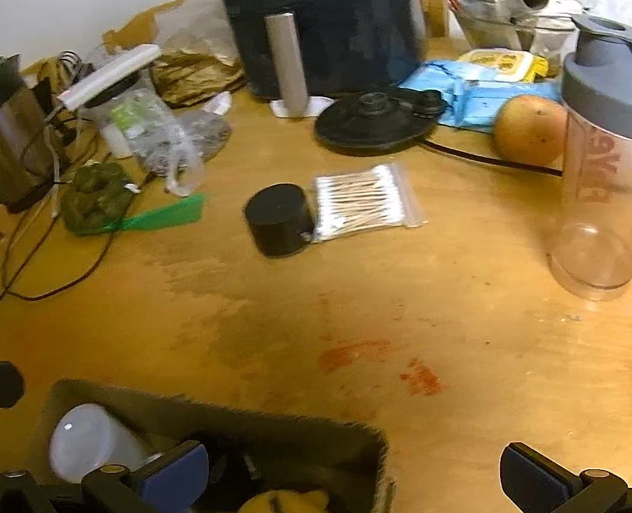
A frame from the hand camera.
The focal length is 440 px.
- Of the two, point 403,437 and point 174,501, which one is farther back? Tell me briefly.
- Between point 174,501 and point 403,437, the one that lies farther from the camera is point 403,437.
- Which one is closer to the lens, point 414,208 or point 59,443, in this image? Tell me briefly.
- Weighing point 414,208 against point 59,443 for camera distance, the nearer is point 59,443.
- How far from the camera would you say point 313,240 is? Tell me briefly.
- The camera is separated from point 313,240 by 40 cm.
